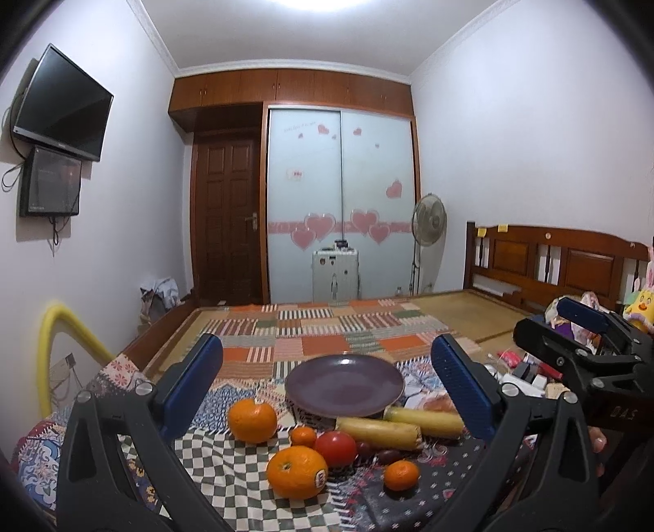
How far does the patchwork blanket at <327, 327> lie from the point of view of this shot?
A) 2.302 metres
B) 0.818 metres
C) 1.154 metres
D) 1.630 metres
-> C) 1.154 metres
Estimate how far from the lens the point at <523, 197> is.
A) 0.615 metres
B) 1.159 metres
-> B) 1.159 metres
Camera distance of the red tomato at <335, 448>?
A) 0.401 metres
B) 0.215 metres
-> B) 0.215 metres
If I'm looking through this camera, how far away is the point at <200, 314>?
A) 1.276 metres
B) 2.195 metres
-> A) 1.276 metres
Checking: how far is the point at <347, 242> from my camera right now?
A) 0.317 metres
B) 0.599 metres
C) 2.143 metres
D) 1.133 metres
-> C) 2.143 metres
